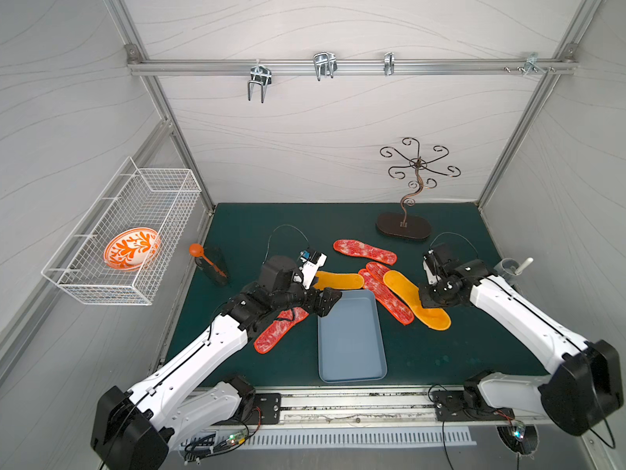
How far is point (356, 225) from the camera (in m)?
1.176
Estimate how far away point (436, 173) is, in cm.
89.3
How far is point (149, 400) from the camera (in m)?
0.411
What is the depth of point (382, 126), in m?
1.003
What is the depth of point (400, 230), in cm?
115.1
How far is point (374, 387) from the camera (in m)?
0.798
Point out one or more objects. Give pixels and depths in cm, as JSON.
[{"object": "orange patterned bowl", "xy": [130, 249], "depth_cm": 67.5}, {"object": "white wire basket", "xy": [121, 253], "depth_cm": 65.8}, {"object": "aluminium top rail", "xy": [135, 67], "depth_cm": 79.0}, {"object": "bronze scroll jewelry stand", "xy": [397, 224], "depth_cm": 115.4}]
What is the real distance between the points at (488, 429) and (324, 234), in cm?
78.5
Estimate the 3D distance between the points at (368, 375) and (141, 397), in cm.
56.8
